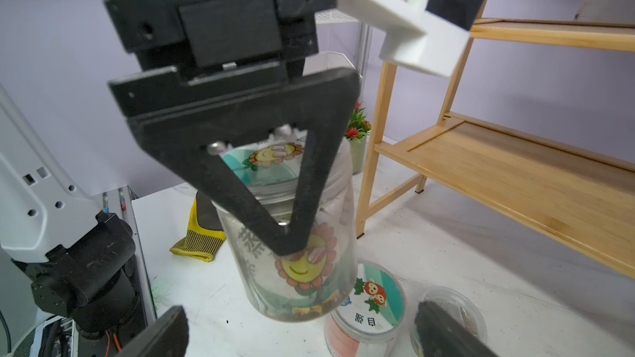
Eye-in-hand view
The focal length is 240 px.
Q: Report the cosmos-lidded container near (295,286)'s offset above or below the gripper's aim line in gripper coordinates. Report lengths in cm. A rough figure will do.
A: down 2
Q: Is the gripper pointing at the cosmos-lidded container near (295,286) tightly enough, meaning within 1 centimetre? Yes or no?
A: no
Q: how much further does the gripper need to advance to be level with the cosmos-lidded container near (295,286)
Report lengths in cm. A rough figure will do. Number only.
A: 3
